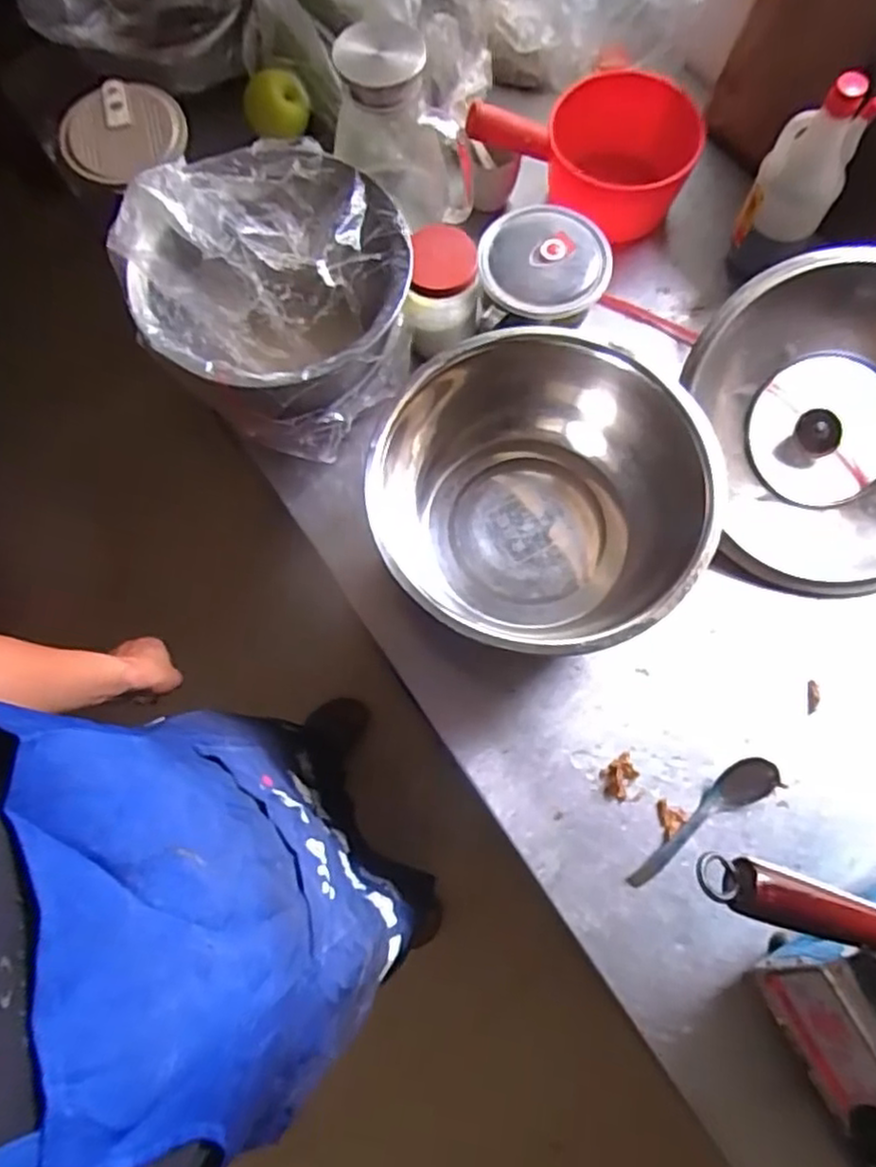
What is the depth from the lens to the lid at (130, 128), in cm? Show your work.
Opposite edges: (57, 134), (188, 134)
Real size parallel to the image plane ≈ 15.7 cm
Apparent size = 188 − 57 = 131 px
Focal length ≈ 690 px
Depth = focal length × real size ÷ apparent size = 690 × 15.7 ÷ 131 = 82.7 cm
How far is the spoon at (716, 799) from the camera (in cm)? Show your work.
Opposite edges: (626, 879), (778, 770)
Real size parallel to the image plane ≈ 18.2 cm
Apparent size = √((778 − 626)² + (879 − 770)²) = 187 px
Depth = focal length × real size ÷ apparent size = 690 × 18.2 ÷ 187 = 67.2 cm
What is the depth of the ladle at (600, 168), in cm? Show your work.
Opposite edges: (474, 102), (659, 226)
Real size parallel to the image plane ≈ 27.0 cm
Apparent size = √((659 − 474)² + (226 − 102)²) = 223 px
Depth = focal length × real size ÷ apparent size = 690 × 27.0 ÷ 223 = 83.5 cm
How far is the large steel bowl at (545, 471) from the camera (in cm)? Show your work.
Opposite edges: (364, 491), (725, 491)
Real size parallel to the image plane ≈ 37.2 cm
Apparent size = 725 − 364 = 361 px
Depth = focal length × real size ÷ apparent size = 690 × 37.2 ÷ 361 = 71.1 cm
